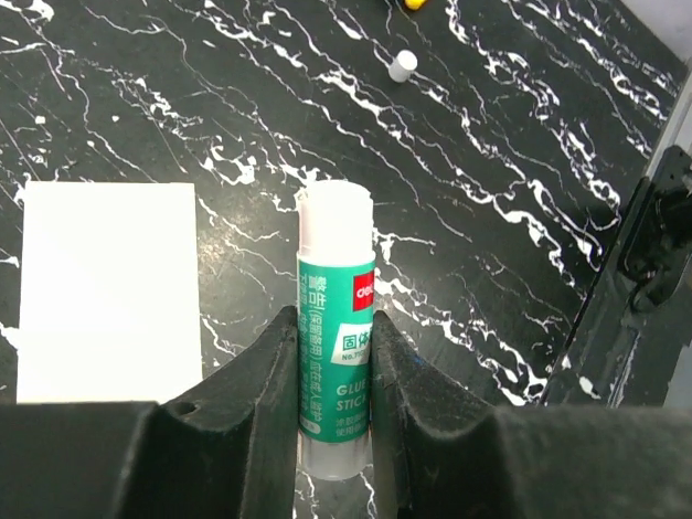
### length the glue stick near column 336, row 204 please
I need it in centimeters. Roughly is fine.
roughly 8 cm

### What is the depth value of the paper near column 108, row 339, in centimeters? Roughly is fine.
roughly 31 cm

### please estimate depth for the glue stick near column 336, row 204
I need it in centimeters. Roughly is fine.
roughly 11 cm

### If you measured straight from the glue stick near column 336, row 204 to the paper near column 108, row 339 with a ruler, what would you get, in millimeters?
roughly 265 mm

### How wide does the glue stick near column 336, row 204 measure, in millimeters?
roughly 18 mm

